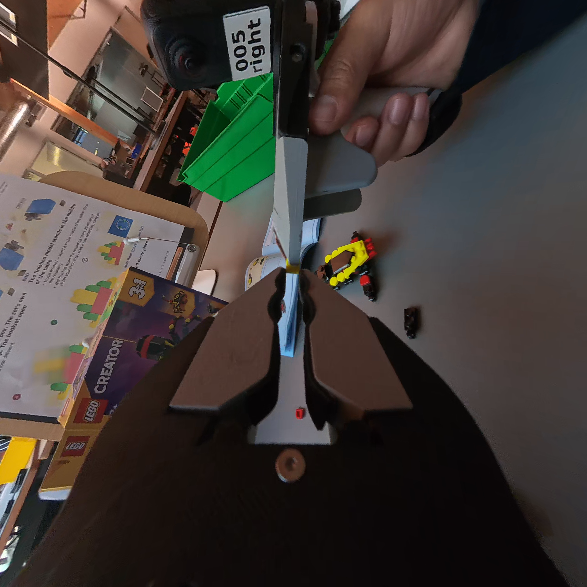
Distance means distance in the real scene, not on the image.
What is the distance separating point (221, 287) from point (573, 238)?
0.392m

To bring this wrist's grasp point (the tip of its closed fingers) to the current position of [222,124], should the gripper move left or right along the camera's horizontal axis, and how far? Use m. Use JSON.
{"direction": "left", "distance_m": 0.159}

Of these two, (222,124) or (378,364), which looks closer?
(378,364)

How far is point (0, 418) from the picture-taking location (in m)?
0.270

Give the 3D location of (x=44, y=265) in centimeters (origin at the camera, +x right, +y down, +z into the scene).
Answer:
(-32.2, -3.6, 31.9)

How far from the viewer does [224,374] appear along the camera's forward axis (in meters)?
0.073

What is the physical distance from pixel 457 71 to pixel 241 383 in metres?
0.224

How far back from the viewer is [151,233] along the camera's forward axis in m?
0.369

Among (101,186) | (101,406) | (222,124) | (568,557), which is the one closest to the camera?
(568,557)

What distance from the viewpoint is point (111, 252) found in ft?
1.137

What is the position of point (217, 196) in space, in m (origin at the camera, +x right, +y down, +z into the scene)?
(-0.161, -0.206, 0.523)

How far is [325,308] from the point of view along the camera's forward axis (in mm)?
100

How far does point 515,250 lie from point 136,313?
32.2 centimetres

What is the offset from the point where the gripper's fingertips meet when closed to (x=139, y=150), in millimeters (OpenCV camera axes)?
(-2943, -2712, 4557)

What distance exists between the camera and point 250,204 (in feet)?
1.467

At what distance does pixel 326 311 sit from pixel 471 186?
0.165 metres

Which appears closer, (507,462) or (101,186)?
(507,462)

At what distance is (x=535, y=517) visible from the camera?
0.109 meters

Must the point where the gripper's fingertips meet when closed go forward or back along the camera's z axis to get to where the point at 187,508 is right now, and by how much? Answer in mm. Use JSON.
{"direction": "back", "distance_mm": 108}

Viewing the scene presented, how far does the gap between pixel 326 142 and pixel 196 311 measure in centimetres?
24.3

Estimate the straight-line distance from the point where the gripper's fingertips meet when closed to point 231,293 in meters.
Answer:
0.247

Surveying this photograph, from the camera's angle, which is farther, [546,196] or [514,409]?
[546,196]

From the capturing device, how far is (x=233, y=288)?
0.384m

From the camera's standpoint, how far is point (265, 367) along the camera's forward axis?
2.95 inches

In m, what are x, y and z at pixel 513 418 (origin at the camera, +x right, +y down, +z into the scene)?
(0.111, 0.063, 0.124)

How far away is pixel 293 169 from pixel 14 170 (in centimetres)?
754.2

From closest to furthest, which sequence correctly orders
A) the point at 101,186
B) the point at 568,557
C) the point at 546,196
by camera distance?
1. the point at 568,557
2. the point at 546,196
3. the point at 101,186
